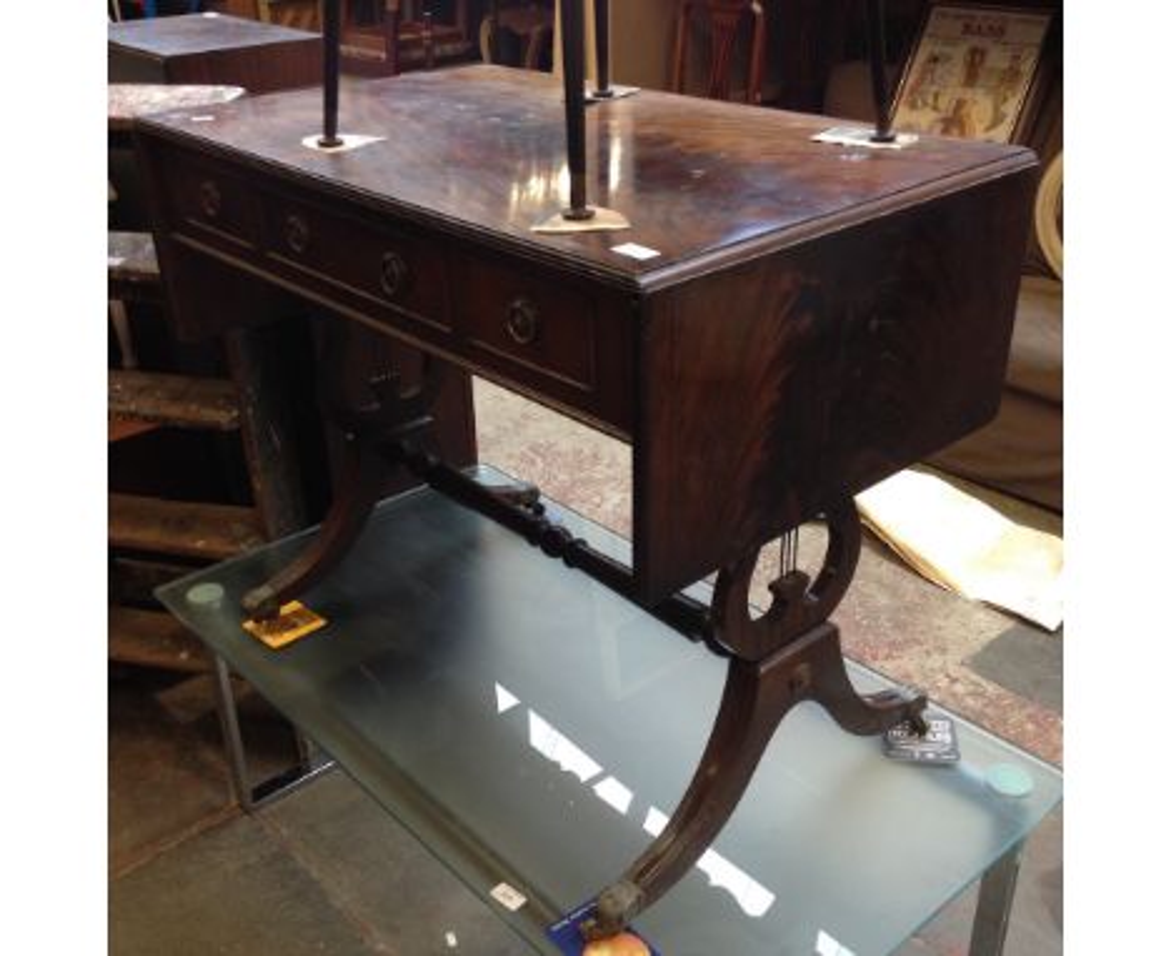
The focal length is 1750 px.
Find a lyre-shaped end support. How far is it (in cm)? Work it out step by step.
Pixel: (759, 706)
Opposite edges: (604, 937), (859, 526)
Size in pixels = sqrt((859 - 604)^2 + (937 - 526)^2) = 484 px
Real size ≈ 56.3 cm
Depth = focal length * real size / size in pixels = 1750 * 56.3 / 484 = 203.6 cm
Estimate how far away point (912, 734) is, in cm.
224.3
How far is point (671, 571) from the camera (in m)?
1.774
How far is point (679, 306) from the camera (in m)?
1.660
